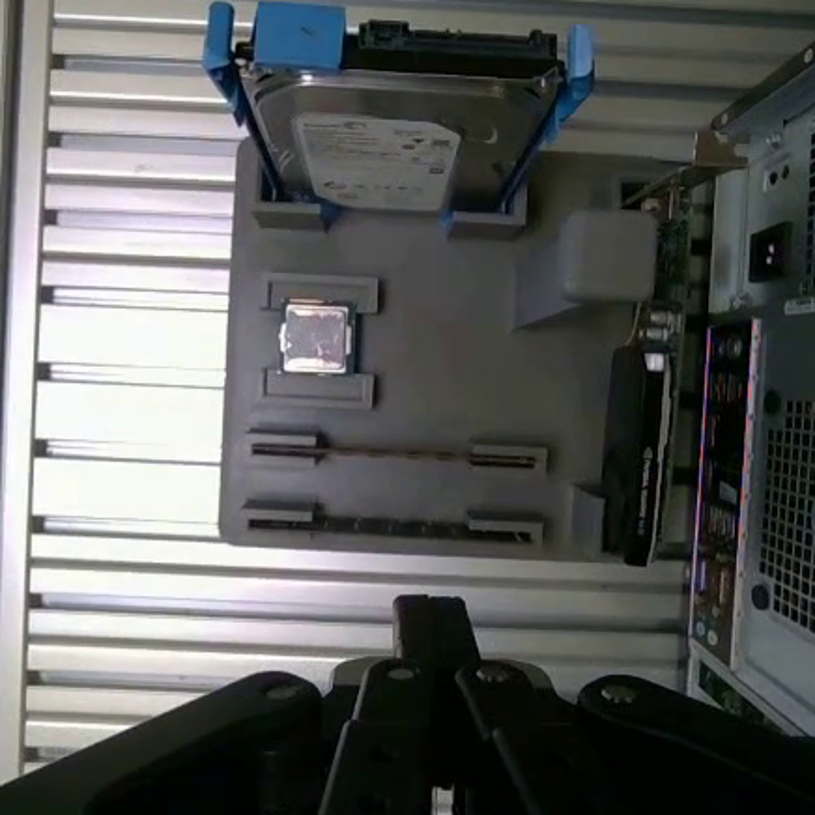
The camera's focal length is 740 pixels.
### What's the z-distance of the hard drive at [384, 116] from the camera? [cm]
24.8 centimetres

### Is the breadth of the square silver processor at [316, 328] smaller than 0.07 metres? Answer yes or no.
yes

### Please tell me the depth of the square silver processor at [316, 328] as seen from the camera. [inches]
14.1 inches

